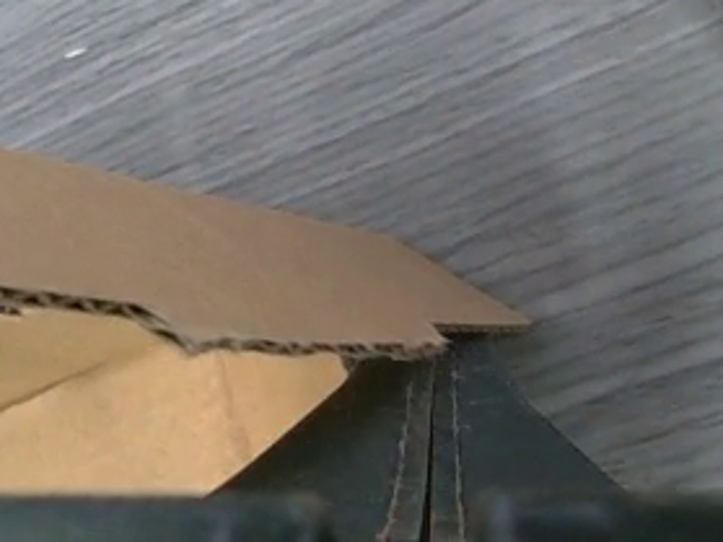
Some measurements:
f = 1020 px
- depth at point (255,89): 17 centimetres
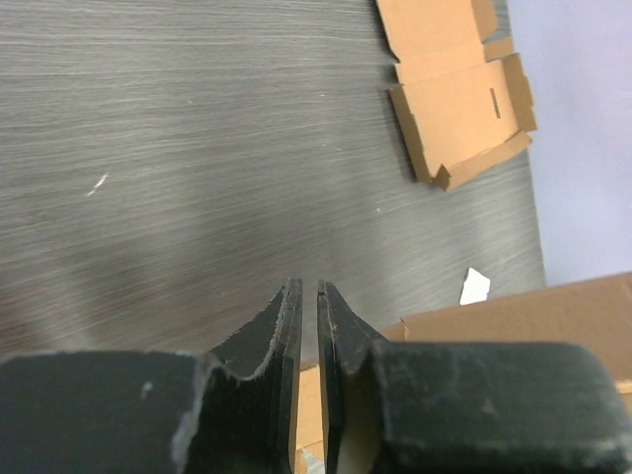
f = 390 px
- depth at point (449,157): 56 centimetres
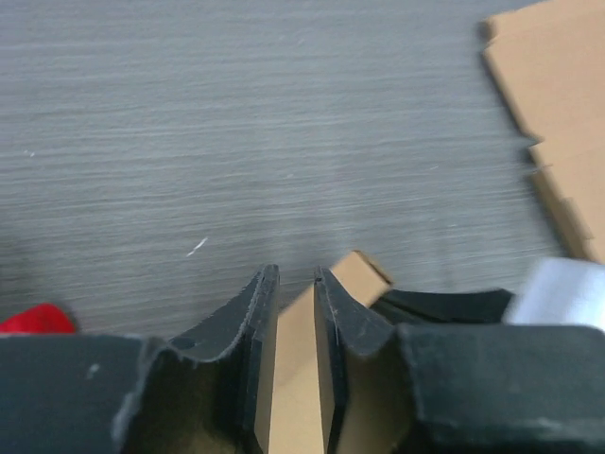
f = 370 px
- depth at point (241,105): 38 centimetres
